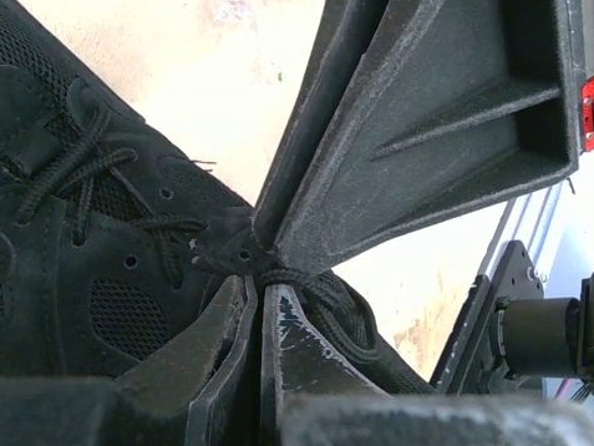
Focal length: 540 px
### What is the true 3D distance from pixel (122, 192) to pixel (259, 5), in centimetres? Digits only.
20.5

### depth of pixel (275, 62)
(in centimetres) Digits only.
32.0

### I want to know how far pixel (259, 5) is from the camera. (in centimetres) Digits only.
31.7

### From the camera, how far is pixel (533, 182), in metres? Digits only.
0.137

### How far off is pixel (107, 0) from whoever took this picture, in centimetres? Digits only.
24.3

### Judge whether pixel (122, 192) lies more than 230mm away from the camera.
nope

